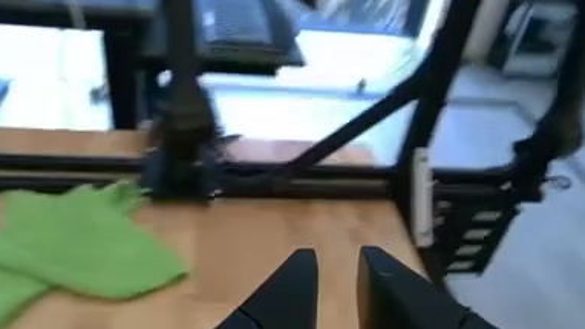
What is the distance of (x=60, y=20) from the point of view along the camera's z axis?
991 millimetres

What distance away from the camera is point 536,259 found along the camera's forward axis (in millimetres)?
1912

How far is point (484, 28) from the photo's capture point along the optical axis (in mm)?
3300

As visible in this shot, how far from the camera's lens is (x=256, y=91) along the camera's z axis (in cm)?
280.6

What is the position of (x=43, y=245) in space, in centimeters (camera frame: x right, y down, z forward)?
(-33.2, 10.8, 65.3)

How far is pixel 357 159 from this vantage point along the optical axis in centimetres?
90.0

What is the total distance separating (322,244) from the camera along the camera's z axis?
0.746m

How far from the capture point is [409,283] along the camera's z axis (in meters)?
0.084

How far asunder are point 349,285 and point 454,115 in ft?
7.643

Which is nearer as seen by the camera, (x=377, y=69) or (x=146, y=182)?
(x=146, y=182)

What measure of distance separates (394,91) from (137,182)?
41.7cm

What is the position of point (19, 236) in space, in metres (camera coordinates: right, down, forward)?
(-0.367, 0.097, 0.657)

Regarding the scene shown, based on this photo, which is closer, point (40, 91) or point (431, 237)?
point (431, 237)

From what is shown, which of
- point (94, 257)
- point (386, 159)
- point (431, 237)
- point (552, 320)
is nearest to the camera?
point (94, 257)

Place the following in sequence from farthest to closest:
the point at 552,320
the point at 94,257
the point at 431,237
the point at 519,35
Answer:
1. the point at 519,35
2. the point at 552,320
3. the point at 431,237
4. the point at 94,257

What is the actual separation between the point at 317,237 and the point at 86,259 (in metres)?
0.330

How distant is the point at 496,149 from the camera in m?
2.582

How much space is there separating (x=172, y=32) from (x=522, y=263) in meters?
1.713

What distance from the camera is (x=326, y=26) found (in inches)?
134.90

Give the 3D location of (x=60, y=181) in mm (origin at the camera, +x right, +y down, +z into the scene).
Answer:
(-358, 26, 760)

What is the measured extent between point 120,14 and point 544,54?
304.0 centimetres

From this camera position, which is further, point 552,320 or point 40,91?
point 40,91

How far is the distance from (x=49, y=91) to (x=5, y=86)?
0.204 meters
